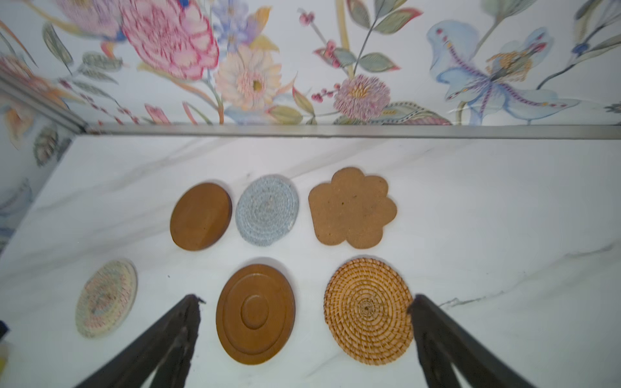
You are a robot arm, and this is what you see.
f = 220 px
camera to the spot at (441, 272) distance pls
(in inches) 10.6 in
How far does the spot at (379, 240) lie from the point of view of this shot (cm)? 29.4 cm
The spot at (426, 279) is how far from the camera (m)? 0.269 m
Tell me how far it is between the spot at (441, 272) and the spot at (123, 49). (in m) 0.569 m
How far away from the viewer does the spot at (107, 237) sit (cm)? 39.6 cm
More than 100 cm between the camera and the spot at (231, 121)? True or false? False
